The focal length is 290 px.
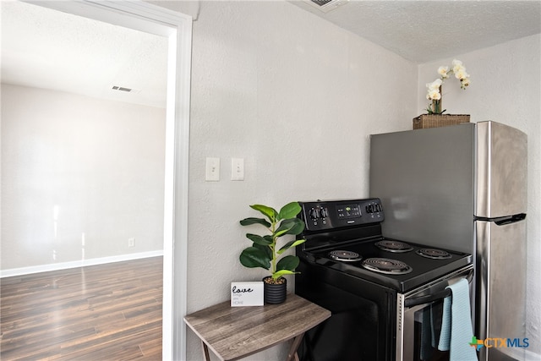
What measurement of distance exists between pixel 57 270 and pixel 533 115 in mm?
5368

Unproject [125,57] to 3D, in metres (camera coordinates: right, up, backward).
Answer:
(-1.36, 1.15, -2.71)

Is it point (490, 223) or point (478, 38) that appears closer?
point (490, 223)

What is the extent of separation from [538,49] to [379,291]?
85.8 inches

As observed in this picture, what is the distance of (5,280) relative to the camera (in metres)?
3.56

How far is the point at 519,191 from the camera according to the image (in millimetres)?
1868

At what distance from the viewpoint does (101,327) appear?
2.43 metres

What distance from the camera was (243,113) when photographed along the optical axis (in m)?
1.53

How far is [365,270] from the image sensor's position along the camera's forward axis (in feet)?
4.25

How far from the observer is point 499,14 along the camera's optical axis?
1812 mm

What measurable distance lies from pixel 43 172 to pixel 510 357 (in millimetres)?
5142

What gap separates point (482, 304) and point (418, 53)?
6.29 feet

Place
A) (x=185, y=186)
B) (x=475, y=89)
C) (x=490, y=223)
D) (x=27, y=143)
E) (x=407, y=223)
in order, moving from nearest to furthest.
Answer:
(x=185, y=186), (x=490, y=223), (x=407, y=223), (x=475, y=89), (x=27, y=143)

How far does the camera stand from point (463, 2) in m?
1.68

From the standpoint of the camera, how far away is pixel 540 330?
79.0 inches

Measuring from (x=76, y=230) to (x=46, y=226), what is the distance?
1.15 ft

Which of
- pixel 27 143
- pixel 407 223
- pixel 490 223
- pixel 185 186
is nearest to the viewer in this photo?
pixel 185 186

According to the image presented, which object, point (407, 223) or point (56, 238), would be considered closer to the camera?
point (407, 223)

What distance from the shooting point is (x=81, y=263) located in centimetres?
412

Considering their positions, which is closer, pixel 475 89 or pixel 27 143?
pixel 475 89

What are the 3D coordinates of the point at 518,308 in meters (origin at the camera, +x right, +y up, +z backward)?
(1.63, -0.84, -1.90)

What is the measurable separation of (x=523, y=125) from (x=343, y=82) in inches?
54.1

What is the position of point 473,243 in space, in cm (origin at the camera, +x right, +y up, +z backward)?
(112, -35, -160)
